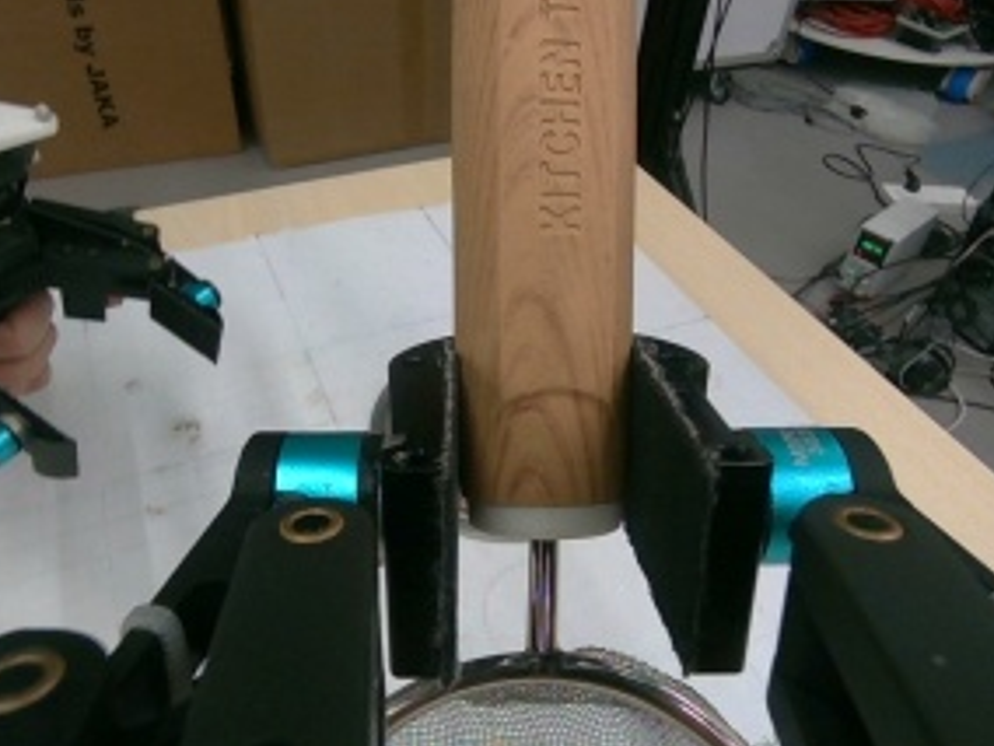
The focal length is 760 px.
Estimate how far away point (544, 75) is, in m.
0.096
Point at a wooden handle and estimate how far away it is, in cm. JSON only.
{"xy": [540, 15], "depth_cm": 9.5}
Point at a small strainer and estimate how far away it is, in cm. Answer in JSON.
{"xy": [551, 719], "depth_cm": 9.5}
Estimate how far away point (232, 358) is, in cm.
46.5
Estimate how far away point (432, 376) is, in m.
0.093
